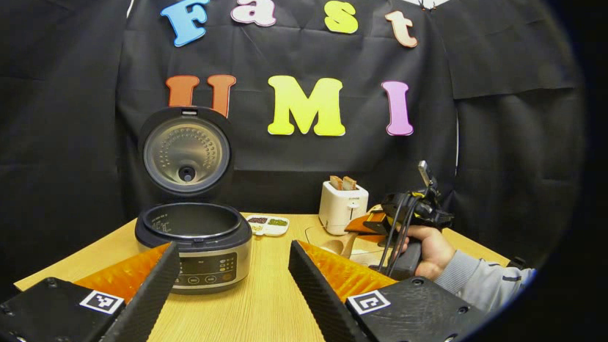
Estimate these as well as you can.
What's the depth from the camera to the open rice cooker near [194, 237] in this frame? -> 33.7 cm
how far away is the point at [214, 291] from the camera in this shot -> 35.9 cm
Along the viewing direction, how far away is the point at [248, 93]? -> 91.2 cm
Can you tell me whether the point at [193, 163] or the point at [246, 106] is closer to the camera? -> the point at [193, 163]
